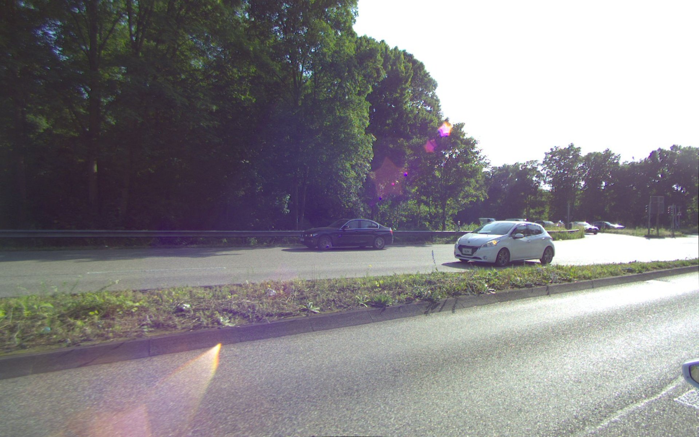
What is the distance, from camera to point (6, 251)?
1194 cm

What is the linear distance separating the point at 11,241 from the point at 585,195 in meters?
81.5

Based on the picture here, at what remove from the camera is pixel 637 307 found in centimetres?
661

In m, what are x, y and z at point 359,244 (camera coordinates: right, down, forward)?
(0.35, 1.14, 18.46)

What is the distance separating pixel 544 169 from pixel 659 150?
18.7 m

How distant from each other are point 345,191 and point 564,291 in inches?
748

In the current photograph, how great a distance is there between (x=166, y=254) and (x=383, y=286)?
26.7 ft

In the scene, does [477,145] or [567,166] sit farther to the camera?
[567,166]

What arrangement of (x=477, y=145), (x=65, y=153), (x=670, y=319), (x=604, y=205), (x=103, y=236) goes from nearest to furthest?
(x=670, y=319) < (x=103, y=236) < (x=477, y=145) < (x=65, y=153) < (x=604, y=205)

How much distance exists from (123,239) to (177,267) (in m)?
10.7

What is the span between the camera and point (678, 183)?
2415 inches

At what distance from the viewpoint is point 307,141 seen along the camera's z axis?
1984 cm

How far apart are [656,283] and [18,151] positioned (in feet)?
76.0

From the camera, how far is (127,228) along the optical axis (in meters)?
15.4

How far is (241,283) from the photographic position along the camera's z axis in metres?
6.01

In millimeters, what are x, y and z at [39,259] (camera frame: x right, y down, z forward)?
(-8565, 1005, 9806)

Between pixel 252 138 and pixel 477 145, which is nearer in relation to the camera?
pixel 252 138

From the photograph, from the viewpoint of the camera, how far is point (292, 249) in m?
14.4

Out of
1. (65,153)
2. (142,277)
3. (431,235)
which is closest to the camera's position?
(142,277)

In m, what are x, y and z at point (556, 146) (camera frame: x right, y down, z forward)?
(41.26, -14.52, 72.49)

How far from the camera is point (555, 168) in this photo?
231 ft

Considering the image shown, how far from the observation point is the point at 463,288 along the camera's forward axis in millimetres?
7114

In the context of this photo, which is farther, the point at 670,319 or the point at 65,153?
the point at 65,153
